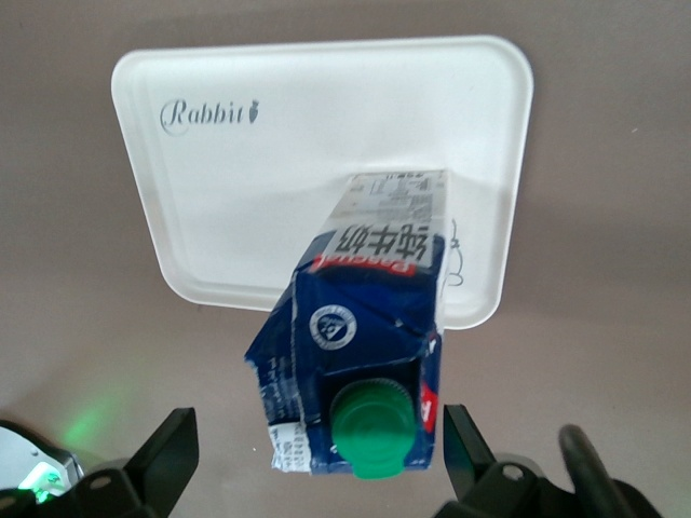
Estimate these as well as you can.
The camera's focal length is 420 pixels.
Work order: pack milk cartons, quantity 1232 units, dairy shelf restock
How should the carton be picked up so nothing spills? Keep it upright, cap closed, and grip gently.
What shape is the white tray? It is a rectangle with rounded corners.
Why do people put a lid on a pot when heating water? A lid traps heat, so the water boils faster.
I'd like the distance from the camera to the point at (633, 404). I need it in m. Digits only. 0.361
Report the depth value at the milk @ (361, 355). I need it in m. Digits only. 0.152
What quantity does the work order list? 1232 units
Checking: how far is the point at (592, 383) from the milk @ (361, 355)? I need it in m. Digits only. 0.304
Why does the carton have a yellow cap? The cap on the carton is actually green, not yellow.
